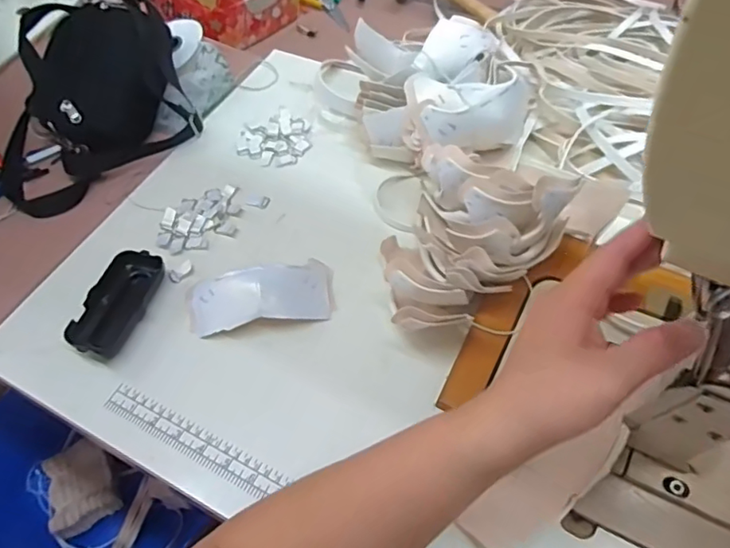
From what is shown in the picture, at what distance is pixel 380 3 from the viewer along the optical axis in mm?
980

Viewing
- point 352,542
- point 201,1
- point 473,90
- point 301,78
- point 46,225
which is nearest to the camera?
point 352,542

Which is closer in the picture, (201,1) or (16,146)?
(16,146)

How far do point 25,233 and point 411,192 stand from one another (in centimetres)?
44.6

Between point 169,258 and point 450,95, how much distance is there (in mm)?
327

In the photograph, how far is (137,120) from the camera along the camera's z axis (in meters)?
0.712

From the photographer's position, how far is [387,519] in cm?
31.0

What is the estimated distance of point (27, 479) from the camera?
1.107 metres

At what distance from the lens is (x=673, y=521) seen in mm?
424

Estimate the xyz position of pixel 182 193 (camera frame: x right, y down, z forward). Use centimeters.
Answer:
(-20.2, -8.9, 61.8)

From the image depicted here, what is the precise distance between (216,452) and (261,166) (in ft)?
1.083

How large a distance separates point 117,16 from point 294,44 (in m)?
0.314

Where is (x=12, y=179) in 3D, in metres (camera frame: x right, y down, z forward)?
(-0.439, -0.118, 0.685)

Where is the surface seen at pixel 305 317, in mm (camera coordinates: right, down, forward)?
(-56, 40, 522)

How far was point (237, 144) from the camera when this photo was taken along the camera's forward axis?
665 mm

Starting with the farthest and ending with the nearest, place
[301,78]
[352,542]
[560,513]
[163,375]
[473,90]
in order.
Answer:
[301,78] → [473,90] → [163,375] → [560,513] → [352,542]

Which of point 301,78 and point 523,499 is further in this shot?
point 301,78

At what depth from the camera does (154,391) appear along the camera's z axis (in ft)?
1.611

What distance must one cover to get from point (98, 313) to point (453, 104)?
396 mm

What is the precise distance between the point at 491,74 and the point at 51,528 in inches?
43.15

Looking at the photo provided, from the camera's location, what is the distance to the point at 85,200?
0.646m

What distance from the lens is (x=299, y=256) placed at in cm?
57.4
